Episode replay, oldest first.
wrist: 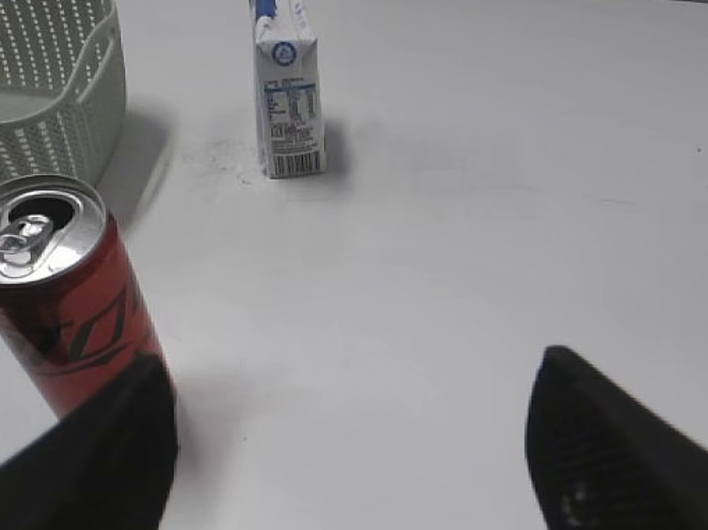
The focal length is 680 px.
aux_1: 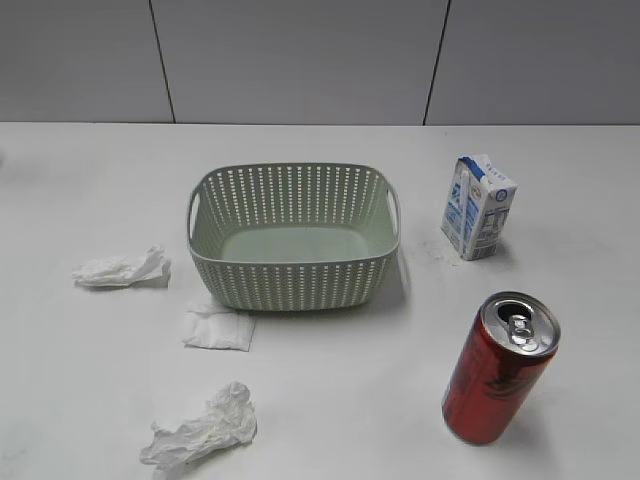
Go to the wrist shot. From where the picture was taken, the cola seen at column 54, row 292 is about 262 millimeters away.
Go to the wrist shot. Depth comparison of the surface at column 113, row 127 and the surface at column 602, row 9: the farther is the surface at column 602, row 9.
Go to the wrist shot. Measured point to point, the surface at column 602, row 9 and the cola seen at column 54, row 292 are 586 millimeters apart.
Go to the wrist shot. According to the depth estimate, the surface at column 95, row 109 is 433 millimeters from the camera.
